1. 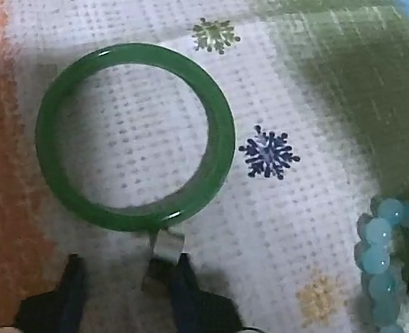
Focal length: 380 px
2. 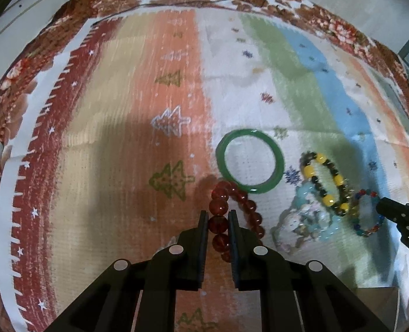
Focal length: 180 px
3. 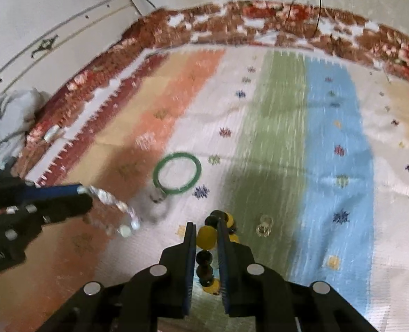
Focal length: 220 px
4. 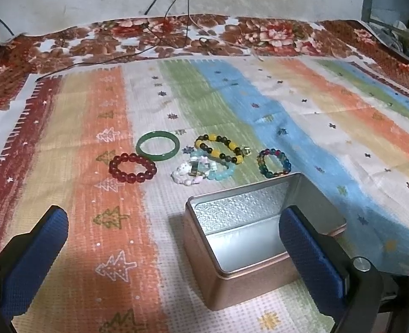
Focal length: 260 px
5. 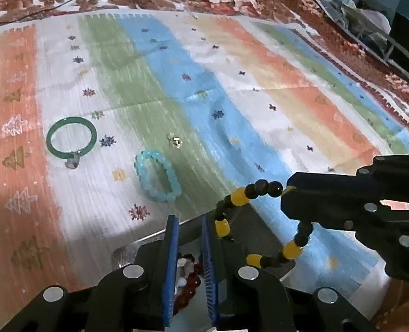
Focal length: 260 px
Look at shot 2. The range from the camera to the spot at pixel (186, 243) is 9 cm.
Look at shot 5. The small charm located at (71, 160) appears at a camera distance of 30 cm.
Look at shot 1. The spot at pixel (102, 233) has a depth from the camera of 12 cm.
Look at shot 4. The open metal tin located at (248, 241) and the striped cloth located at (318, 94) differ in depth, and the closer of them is the open metal tin.
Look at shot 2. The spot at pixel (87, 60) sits 23 cm from the camera.
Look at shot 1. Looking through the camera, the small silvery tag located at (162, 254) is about 12 cm away.
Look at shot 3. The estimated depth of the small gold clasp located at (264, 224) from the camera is 24 cm.
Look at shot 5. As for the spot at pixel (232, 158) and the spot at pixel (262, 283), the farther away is the spot at pixel (232, 158).
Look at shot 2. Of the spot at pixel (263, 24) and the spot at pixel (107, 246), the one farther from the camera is the spot at pixel (263, 24).
